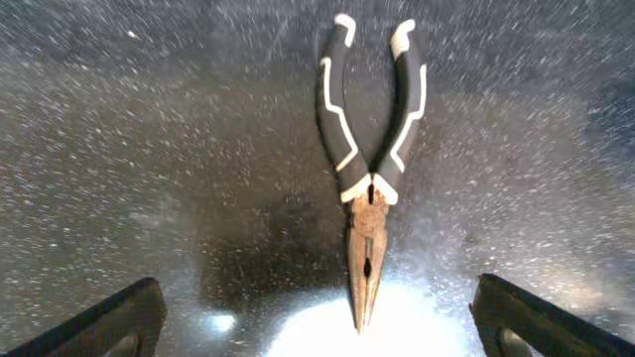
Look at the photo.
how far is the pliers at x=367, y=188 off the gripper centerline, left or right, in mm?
24 mm to the right, more or less.
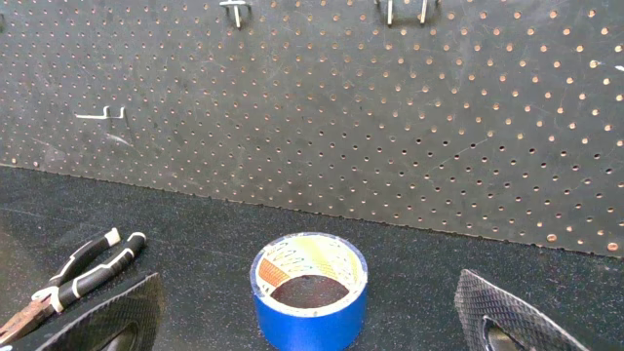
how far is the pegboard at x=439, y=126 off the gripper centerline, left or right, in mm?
124 mm to the right, more or less.
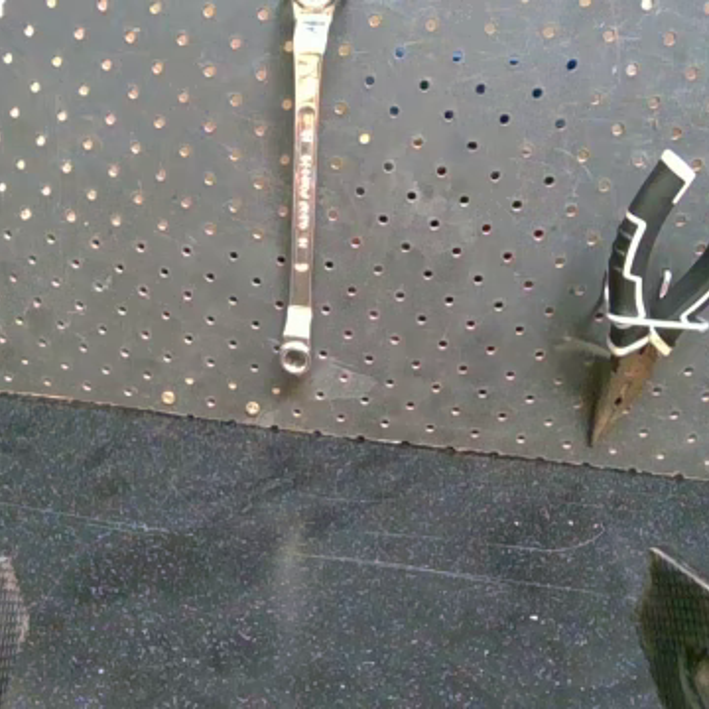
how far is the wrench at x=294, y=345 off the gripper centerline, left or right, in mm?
26 mm to the left, more or less.
